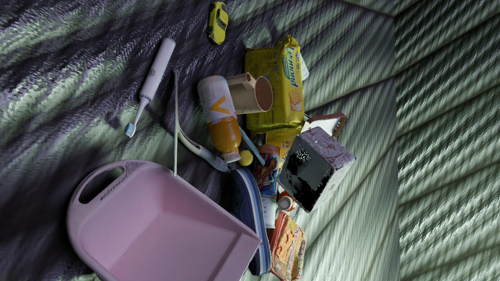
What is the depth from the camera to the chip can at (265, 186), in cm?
94.4
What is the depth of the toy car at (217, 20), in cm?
85.6
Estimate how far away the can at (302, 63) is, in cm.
115.8
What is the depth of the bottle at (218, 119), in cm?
78.0
